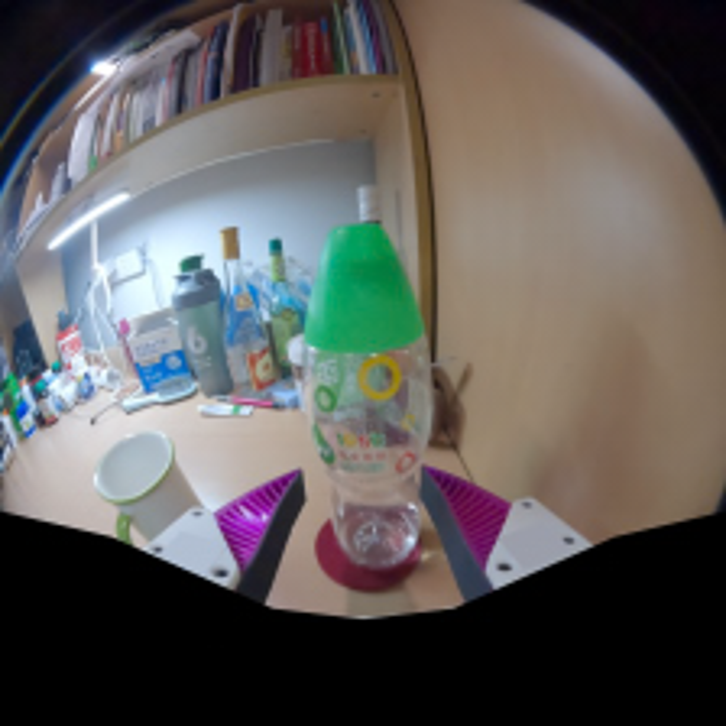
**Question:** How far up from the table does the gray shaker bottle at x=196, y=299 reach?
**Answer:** Approximately 22.5 centimeters

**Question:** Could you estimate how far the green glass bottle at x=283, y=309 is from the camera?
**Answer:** Approximately 45.1 centimeters

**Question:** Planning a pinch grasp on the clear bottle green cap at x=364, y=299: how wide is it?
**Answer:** Approximately 3.9 centimeters

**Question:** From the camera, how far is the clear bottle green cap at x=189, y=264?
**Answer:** Approximately 43.8 centimeters

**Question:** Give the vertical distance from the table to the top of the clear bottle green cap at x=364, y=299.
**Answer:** Approximately 23.5 centimeters

